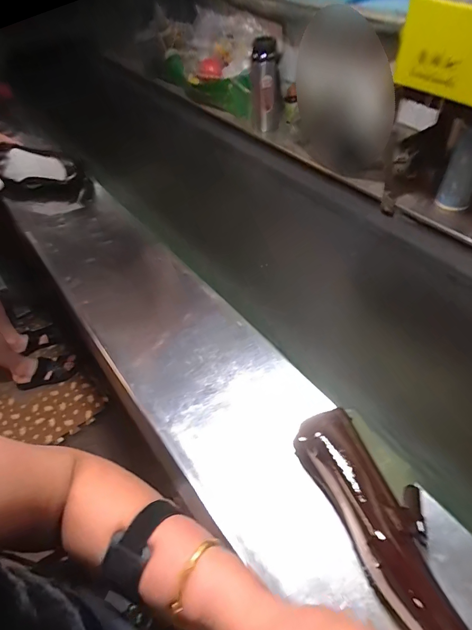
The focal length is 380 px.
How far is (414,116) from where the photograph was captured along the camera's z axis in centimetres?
81.0

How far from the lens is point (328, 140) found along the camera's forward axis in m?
1.02

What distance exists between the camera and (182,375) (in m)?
0.61

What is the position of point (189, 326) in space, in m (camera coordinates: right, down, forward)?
(-0.082, 0.021, 0.676)

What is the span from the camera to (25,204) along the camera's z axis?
101.6cm

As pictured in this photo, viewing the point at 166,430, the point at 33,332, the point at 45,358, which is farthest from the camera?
the point at 33,332

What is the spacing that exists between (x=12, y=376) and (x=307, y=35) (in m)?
1.46

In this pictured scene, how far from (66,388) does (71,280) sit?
0.83m

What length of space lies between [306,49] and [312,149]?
0.760 feet

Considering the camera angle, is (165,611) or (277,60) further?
(277,60)

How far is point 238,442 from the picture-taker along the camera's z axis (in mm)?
545

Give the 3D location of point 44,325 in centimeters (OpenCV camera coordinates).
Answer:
(-84.3, 4.8, 167.4)

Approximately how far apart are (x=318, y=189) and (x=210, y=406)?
0.86 meters

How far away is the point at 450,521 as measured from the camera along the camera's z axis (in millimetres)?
437

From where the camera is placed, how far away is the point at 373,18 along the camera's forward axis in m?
0.87

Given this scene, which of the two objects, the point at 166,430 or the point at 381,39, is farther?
the point at 381,39

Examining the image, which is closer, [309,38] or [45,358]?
[309,38]

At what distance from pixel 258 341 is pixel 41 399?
1186 mm

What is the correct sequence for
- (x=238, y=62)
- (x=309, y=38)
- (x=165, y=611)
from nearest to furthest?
(x=165, y=611) < (x=309, y=38) < (x=238, y=62)

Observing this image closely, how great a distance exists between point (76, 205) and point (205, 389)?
2.230ft

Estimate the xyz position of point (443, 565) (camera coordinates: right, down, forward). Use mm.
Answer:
(231, 279, 424)

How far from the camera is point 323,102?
0.98m

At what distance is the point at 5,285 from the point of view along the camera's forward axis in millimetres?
1620
